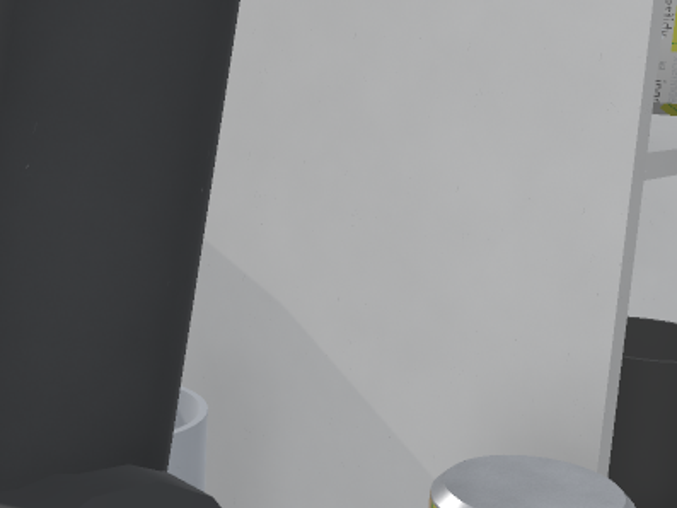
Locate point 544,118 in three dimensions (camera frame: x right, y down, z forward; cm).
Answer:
(7.1, -4.6, 42.2)

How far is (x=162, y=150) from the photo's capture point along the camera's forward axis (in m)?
0.303

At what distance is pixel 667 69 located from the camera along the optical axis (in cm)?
57.6

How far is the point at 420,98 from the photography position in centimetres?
45.3

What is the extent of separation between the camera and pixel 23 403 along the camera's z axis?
0.985 ft

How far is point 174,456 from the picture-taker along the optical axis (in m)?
0.451

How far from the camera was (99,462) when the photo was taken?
30.8 centimetres

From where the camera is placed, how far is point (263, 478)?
52.8 cm

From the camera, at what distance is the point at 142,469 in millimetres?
313

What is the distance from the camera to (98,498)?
29.2 cm
